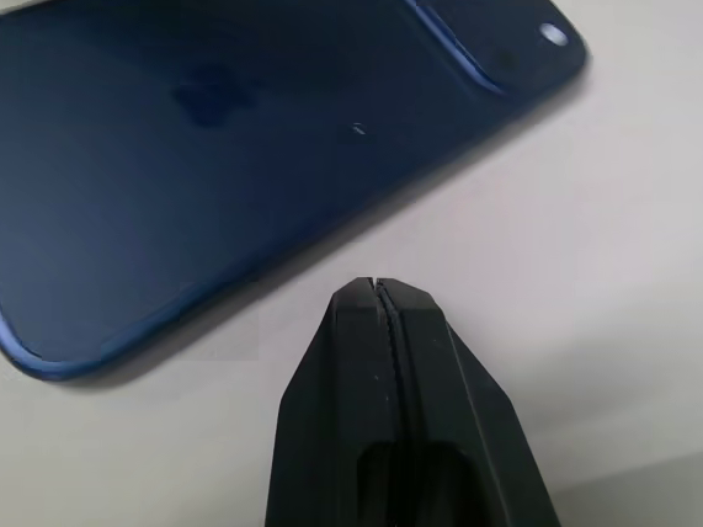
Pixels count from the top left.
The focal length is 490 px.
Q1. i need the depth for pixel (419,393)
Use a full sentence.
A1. The camera is separated from pixel (419,393) by 6.2 cm.

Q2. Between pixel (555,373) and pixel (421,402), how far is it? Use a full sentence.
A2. Pixel (421,402) and pixel (555,373) sit about 5.7 cm from each other.

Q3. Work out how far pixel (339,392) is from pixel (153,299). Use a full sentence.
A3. The Euclidean distance from pixel (339,392) to pixel (153,299) measures 4.6 cm.

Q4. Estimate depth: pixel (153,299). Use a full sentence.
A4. Pixel (153,299) appears at a camera distance of 9.0 cm.

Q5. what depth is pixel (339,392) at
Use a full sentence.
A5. The camera is separated from pixel (339,392) by 6.2 cm.

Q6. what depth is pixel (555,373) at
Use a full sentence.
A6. The z-distance from the camera to pixel (555,373) is 10.6 cm.

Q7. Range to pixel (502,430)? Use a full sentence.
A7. The image puts pixel (502,430) at a depth of 6.1 cm.

